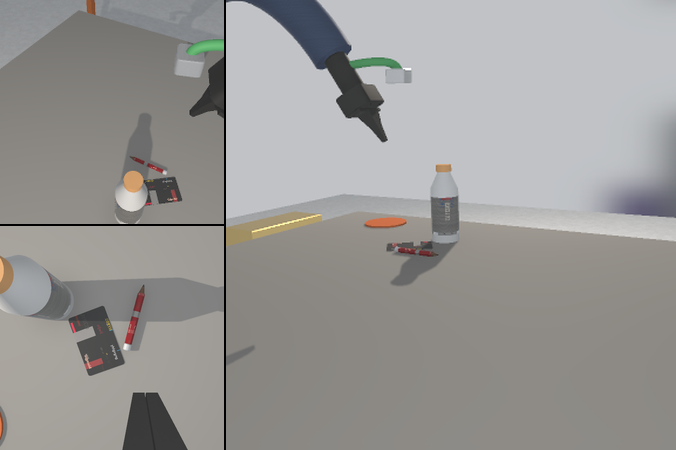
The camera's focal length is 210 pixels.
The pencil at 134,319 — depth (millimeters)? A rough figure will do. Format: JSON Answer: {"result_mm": 281}
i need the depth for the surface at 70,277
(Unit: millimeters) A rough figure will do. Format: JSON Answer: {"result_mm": 295}
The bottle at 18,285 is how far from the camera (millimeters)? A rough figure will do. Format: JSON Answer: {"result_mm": 169}
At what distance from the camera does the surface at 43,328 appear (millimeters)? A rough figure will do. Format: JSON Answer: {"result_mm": 299}
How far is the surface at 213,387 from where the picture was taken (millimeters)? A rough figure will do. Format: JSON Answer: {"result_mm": 286}
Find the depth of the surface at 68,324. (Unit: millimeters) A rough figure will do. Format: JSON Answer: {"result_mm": 297}
